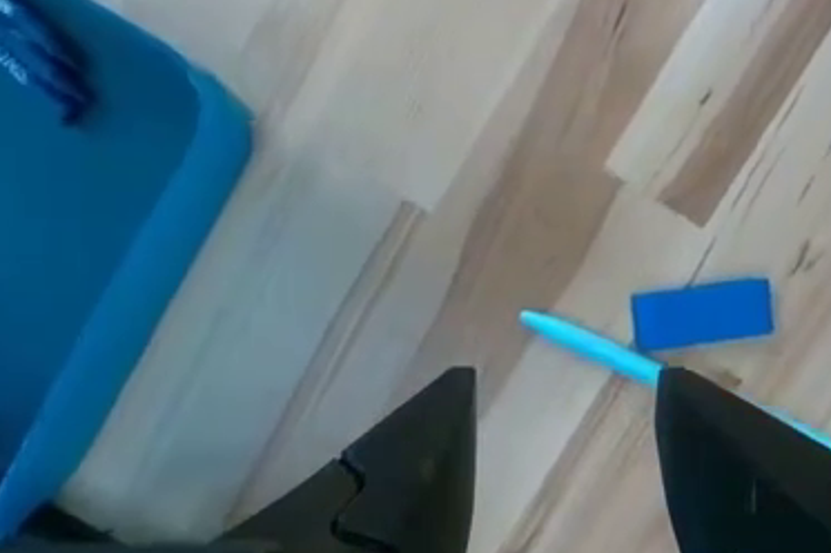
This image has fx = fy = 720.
How much is the width of the small blue eraser seen at [718, 313]?
about 2.1 centimeters
What's the overall length of the small blue eraser seen at [718, 313]?
about 5.2 centimeters
What is the true 3D distance from the light-blue pen seen at [549, 326] to the small blue eraser seen at [718, 313]?
about 6.3 centimeters
